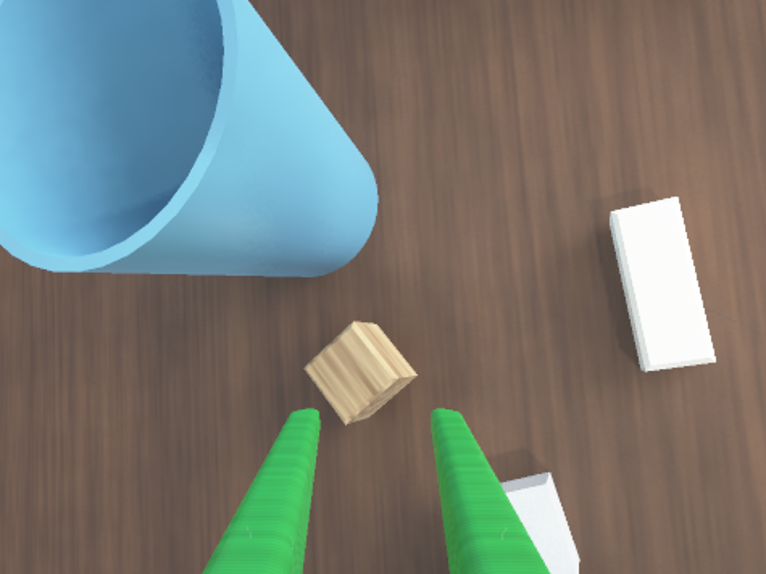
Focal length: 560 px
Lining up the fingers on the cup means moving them 3 in to the left and 2 in up.
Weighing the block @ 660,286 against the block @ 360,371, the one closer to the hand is the block @ 360,371.
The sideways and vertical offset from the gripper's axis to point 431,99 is 1 in to the right and 2 in up.
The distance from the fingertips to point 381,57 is 6 in.
